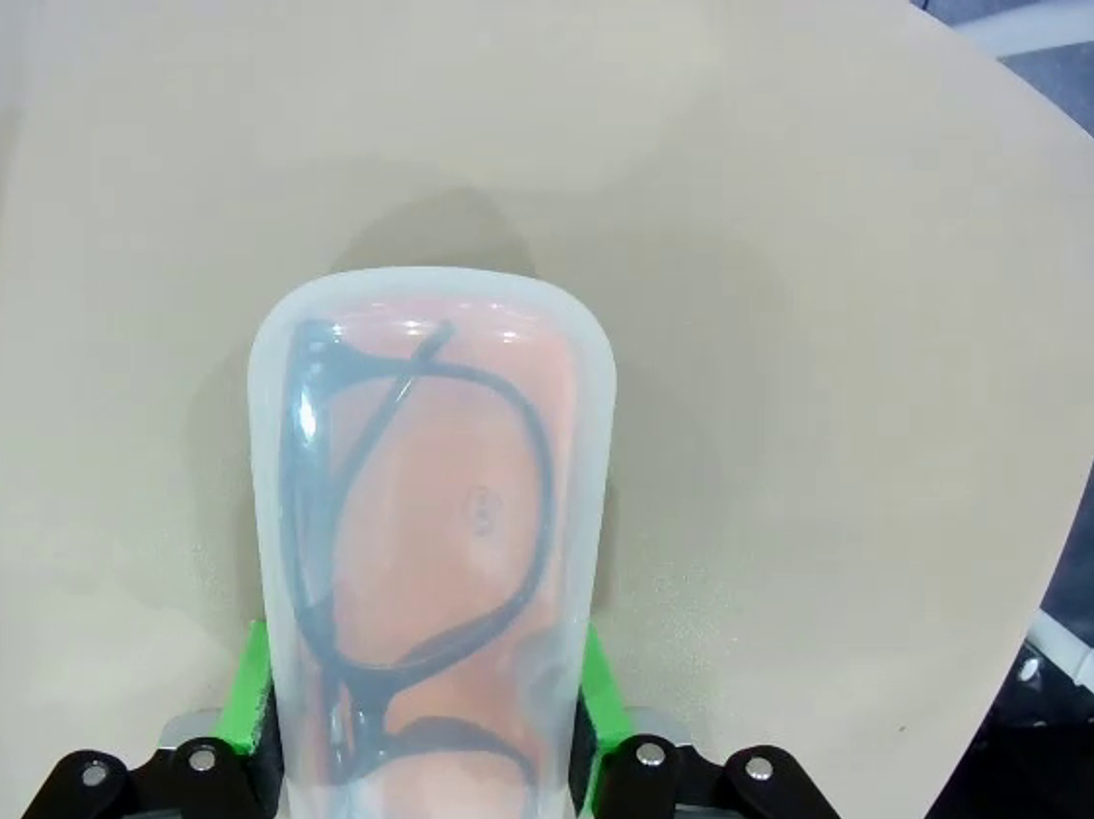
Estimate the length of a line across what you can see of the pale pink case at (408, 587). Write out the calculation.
Real size ≈ 5.5 cm
Edges: (265, 587), (592, 587)
Size in the image = 592 - 265 = 327 px
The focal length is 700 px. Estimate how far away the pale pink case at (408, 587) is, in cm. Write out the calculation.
Depth = focal length * real size / size in the image = 700 * 5.5 / 327 = 11.8 cm
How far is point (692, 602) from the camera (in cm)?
15.6
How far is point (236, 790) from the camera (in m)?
0.091
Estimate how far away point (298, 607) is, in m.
0.114
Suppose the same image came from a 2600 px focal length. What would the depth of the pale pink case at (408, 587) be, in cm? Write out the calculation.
Depth = focal length * real size / size in the image = 2600 * 5.5 / 327 = 43.7 cm
